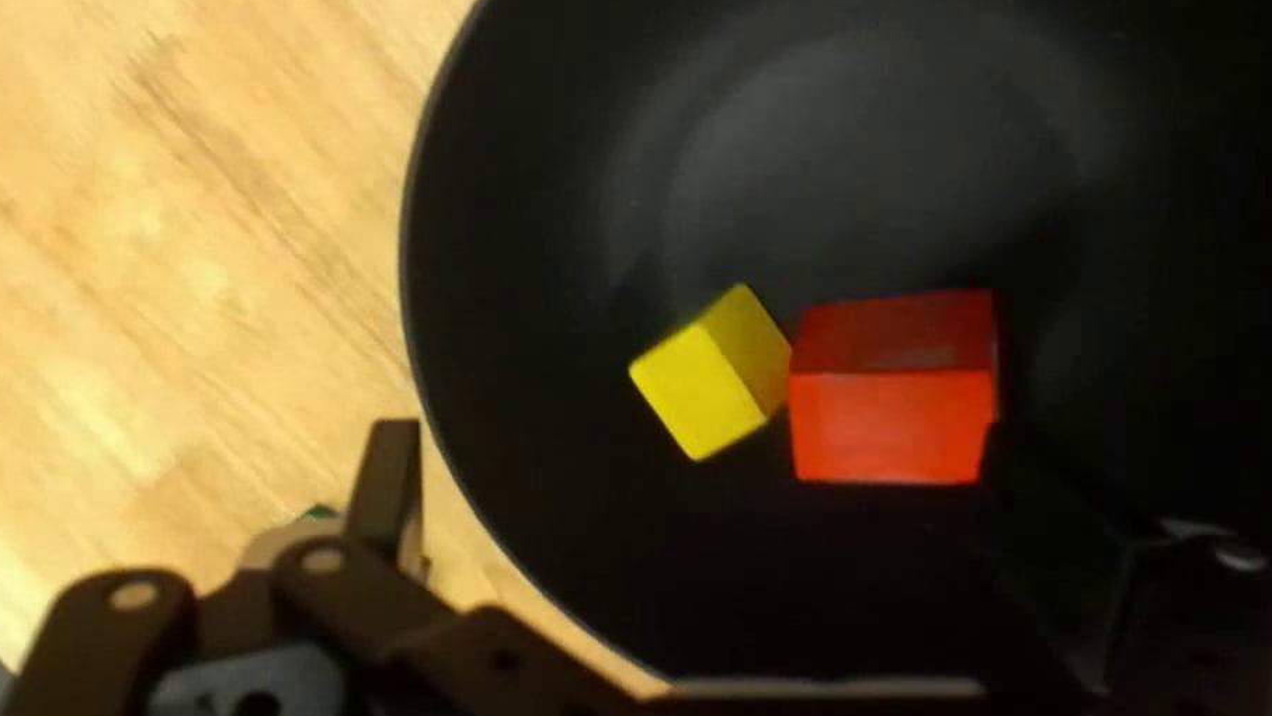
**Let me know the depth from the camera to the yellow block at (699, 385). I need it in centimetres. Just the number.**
23.1

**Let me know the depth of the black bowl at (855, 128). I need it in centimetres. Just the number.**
22.5

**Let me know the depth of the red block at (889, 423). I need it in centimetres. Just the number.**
20.8

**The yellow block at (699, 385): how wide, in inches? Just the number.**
1.4

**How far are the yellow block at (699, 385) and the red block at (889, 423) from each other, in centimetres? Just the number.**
4.2

